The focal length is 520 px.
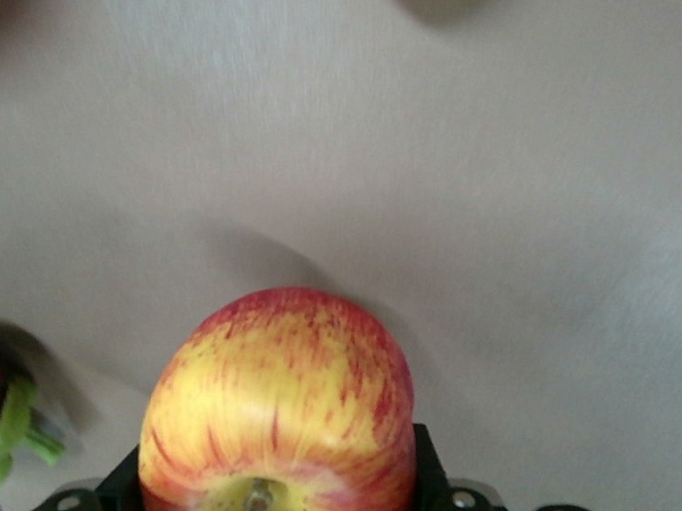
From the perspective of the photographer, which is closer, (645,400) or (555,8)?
(555,8)

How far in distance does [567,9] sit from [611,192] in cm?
5.7

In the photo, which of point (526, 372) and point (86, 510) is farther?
point (526, 372)

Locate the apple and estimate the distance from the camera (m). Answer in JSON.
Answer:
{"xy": [277, 422], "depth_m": 0.100}

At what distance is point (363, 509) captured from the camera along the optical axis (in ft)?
0.346

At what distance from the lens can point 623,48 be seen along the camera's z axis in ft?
0.513

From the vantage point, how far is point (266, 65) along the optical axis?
164 mm

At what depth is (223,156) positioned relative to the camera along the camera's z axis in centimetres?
17.0

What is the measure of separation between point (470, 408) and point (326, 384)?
95 mm

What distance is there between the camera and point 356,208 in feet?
0.560

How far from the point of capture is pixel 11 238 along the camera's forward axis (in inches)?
7.11

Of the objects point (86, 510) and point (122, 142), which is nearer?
point (86, 510)

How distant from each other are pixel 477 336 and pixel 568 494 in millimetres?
70

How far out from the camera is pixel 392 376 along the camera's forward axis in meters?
0.117

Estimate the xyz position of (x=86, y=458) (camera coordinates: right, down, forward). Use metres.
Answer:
(-0.101, 0.081, 0.197)

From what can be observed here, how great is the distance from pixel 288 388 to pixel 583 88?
0.128 meters

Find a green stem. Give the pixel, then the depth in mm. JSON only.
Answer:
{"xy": [9, 428], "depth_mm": 161}

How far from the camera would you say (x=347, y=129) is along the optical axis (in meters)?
0.166

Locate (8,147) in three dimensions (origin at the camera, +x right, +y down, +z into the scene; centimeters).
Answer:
(-11.6, -3.8, 17.4)
